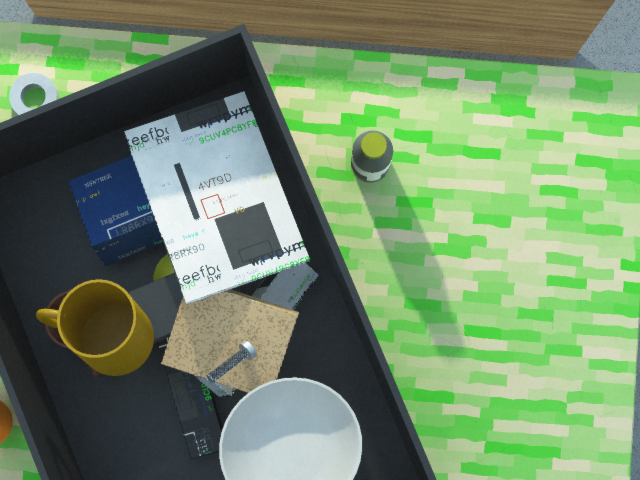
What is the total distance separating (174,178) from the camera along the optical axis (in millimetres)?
1738

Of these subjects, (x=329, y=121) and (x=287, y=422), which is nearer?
(x=287, y=422)

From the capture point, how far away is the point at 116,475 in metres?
1.842

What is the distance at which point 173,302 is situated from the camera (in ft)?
5.724

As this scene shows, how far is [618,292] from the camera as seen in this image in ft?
6.139

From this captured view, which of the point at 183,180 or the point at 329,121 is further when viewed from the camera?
the point at 329,121

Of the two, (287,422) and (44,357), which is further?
(44,357)

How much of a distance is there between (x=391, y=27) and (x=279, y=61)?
27.03 inches

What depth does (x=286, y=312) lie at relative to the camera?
1715 millimetres

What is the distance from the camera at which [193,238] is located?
1.719 m

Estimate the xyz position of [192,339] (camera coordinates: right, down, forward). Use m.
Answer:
(-0.148, 0.116, 1.723)

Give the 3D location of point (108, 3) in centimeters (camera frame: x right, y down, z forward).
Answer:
(-36.4, -40.7, 255.3)

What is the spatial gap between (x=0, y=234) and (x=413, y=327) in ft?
1.754

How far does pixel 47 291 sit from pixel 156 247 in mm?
147

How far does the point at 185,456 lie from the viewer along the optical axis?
184.4 centimetres

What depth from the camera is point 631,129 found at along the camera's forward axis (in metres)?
1.895

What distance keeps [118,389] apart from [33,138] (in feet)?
1.090

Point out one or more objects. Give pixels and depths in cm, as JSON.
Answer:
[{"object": "mug", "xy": [103, 327], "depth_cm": 173.3}, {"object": "bolt", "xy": [233, 361], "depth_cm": 169.5}]
